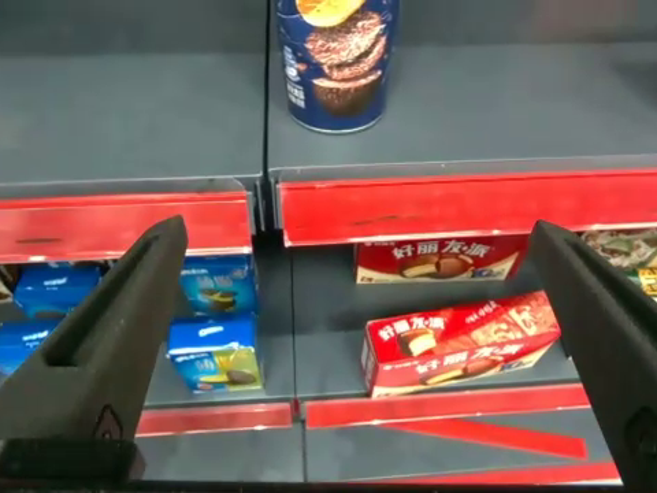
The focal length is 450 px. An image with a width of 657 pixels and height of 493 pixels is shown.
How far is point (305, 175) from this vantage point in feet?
0.890

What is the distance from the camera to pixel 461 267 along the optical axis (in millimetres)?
632

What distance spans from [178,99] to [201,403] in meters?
0.379

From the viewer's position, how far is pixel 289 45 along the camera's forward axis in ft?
0.818

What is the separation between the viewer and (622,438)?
86mm

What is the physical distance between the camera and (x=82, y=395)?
2.79 inches

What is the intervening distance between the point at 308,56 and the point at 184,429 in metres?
0.469

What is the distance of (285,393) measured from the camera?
0.555 m

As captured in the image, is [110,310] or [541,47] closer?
[110,310]

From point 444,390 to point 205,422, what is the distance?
0.986 feet

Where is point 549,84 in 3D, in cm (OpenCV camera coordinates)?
(15.6, -11.5, 31.5)

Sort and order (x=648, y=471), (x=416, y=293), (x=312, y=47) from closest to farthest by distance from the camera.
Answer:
(x=648, y=471)
(x=312, y=47)
(x=416, y=293)

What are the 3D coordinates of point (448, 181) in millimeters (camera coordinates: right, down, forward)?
(73, -40, 273)

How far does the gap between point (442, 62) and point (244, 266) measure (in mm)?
291

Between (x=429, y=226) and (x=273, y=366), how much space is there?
36.5cm

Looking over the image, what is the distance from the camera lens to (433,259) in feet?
2.001

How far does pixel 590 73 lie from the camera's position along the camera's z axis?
0.323 m

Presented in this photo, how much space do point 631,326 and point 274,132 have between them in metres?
0.238

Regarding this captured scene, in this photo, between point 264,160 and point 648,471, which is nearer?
point 648,471

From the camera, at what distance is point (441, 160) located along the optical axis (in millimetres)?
272

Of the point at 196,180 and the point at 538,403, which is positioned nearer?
the point at 196,180

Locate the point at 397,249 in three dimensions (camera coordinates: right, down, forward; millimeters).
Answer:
(90, 5, 590)

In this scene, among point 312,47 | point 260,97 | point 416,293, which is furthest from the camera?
point 416,293
